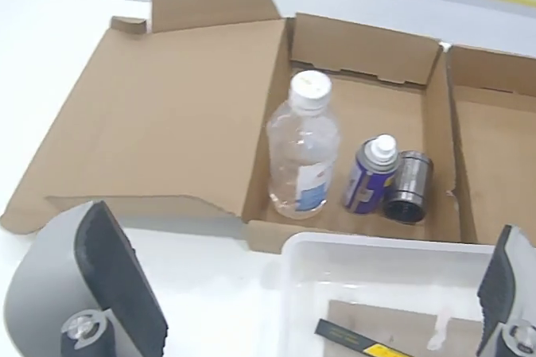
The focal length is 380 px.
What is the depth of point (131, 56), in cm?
52.9
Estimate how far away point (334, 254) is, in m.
0.35
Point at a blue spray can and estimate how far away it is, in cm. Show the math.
Location: (374, 175)
Edge pixels: (353, 166), (391, 182)
Apparent size = sqrt((391 - 353)^2 + (182 - 166)^2) = 41 px
Actual size: about 4.3 cm
Distance from the camera = focal length * actual size / apparent size = 380 * 4.3 / 41 = 39.9 cm
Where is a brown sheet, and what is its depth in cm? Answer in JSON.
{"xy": [381, 326], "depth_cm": 39.3}
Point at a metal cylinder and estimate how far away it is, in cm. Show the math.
Location: (405, 185)
Edge pixels: (401, 223), (415, 152)
Apparent size = sqrt((415 - 401)^2 + (223 - 152)^2) = 72 px
Actual size: about 8.3 cm
Distance from the camera = focal length * actual size / apparent size = 380 * 8.3 / 72 = 43.8 cm
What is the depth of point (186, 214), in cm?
35.8
